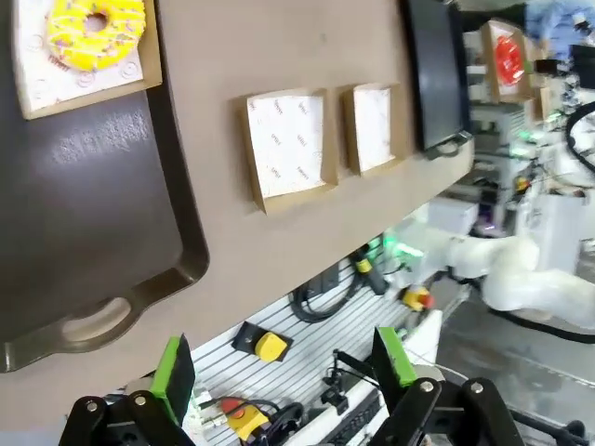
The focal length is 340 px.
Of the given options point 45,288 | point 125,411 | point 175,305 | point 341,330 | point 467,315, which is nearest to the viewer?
point 125,411

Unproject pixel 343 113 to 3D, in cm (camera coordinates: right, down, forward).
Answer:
(8.0, -18.0, 49.9)

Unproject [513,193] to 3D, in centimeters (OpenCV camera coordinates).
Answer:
(169.0, -27.3, 217.4)

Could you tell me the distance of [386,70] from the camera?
55.0 cm

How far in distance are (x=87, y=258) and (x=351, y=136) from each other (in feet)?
1.302

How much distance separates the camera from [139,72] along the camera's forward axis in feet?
0.922

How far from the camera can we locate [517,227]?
7.348ft

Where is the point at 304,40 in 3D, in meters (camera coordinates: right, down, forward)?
(0.018, -0.263, 0.418)

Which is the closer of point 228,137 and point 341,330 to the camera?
point 228,137

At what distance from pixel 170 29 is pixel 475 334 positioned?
15.137 feet

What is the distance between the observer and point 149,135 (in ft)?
1.027

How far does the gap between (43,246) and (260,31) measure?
1.147 feet

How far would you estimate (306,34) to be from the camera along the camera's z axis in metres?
0.418

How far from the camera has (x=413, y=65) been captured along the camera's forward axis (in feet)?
1.917

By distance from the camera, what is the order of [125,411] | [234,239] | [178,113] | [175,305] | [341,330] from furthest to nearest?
[341,330] > [234,239] > [175,305] > [178,113] > [125,411]

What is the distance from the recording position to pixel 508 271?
0.703m

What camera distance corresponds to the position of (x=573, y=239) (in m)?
1.936

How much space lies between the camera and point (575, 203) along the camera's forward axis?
1.913 m

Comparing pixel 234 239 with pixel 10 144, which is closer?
pixel 10 144

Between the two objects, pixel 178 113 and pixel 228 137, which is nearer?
pixel 178 113

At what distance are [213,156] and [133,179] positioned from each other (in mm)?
98

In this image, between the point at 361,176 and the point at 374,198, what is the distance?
0.097 m

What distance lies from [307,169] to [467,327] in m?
4.389
